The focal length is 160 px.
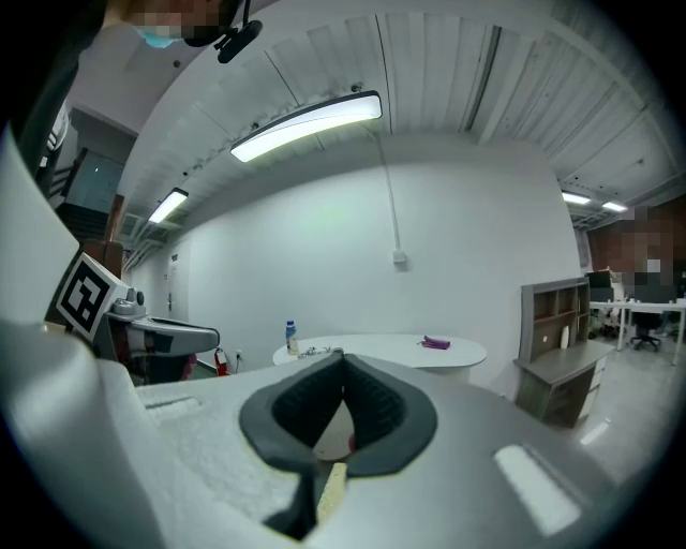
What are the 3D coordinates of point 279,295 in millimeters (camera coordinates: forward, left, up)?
(1601, 654, -238)

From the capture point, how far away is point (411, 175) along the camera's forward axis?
52.03 inches

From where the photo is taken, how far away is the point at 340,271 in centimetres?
143.0

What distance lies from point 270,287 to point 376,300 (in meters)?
1.11

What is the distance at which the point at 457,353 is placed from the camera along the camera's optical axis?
28.98 inches

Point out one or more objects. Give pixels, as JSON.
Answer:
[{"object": "stool", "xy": [332, 488]}]

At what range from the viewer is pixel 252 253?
177.2cm

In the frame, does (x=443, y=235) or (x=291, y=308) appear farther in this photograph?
(x=291, y=308)

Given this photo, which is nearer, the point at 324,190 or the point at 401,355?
the point at 401,355

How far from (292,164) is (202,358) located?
327.4 cm

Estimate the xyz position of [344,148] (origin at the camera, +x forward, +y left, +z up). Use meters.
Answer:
(1.550, -0.025, 1.389)

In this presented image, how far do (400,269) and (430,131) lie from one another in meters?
1.59

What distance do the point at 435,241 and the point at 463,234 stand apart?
0.857ft

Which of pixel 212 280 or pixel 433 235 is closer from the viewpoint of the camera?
pixel 433 235

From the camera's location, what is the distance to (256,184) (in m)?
1.90

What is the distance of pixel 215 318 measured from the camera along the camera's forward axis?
191.3 centimetres

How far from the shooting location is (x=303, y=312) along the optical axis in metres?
1.50

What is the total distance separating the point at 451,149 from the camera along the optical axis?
1219 mm
